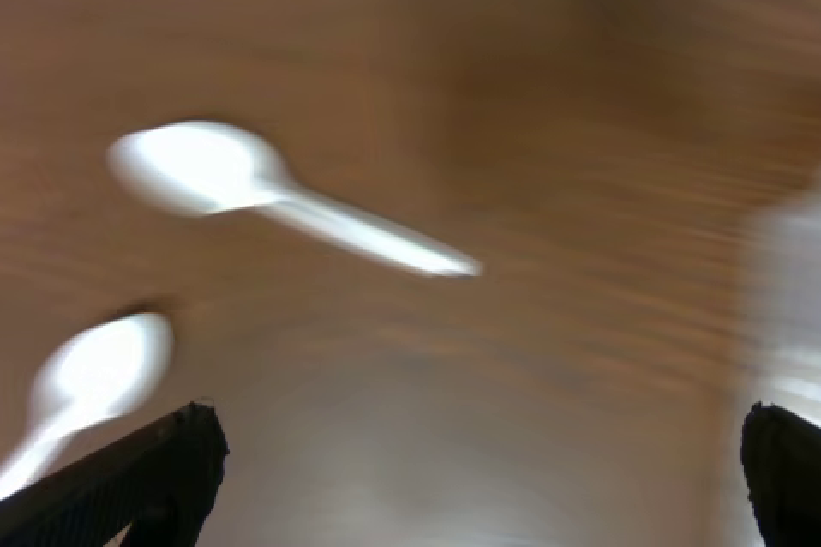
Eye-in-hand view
Figure out whether the white plastic spoon at (196, 167) lies left or right of the hand. -> Left.
What's the approach distance from the fingertips to the white plastic spoon at (196, 167)? -> About 19.4 cm.
